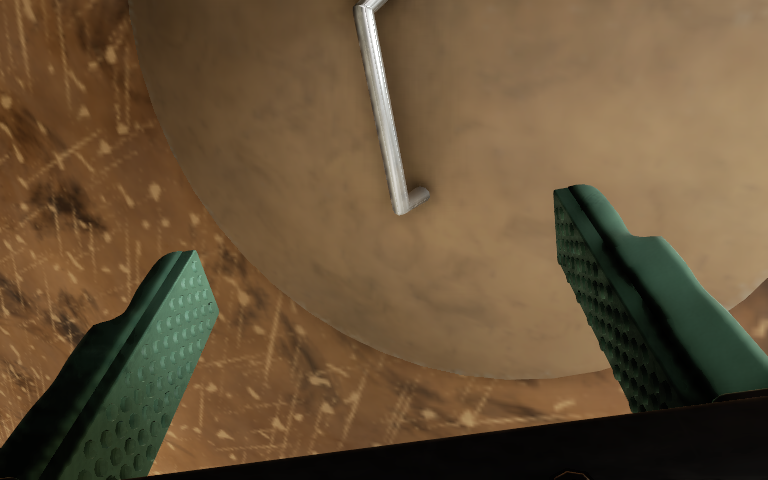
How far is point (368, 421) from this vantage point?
0.435 meters

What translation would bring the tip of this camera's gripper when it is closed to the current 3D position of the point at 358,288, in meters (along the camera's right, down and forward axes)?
(-0.012, 0.023, 0.174)

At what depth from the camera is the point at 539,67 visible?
22.4 centimetres

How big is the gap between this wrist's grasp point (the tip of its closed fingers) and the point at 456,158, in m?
0.116

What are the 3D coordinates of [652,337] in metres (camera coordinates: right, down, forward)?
(0.041, 0.015, 0.092)

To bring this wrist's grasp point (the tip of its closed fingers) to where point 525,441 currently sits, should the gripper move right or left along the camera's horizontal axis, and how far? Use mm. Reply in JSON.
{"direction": "right", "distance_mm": 16}

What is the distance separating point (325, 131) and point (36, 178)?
30.3 centimetres

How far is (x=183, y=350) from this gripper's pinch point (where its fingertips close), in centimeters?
5.1

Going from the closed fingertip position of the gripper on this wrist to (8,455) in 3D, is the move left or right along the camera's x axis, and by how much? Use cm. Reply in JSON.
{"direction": "left", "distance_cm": 5.7}

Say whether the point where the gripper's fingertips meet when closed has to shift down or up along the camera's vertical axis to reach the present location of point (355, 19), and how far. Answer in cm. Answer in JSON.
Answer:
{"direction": "up", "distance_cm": 8.4}

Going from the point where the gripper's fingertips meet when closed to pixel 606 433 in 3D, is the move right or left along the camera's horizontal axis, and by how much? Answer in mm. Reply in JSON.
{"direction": "right", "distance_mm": 24}

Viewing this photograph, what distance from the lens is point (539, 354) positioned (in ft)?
0.990

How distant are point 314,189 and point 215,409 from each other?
0.299 metres

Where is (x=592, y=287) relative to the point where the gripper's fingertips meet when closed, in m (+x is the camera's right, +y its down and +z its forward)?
(0.042, 0.006, -0.036)

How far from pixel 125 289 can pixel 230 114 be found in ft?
0.820

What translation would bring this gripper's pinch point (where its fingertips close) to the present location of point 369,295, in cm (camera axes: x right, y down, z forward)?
(-0.6, 2.7, 17.4)

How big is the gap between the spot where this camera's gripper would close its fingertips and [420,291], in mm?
156

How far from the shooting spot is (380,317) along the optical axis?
1.098ft

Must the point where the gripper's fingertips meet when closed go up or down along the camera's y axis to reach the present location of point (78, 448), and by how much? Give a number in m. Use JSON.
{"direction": "down", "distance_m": 0.029}

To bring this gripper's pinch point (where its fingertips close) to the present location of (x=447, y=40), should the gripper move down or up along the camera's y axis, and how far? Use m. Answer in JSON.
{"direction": "up", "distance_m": 0.081}
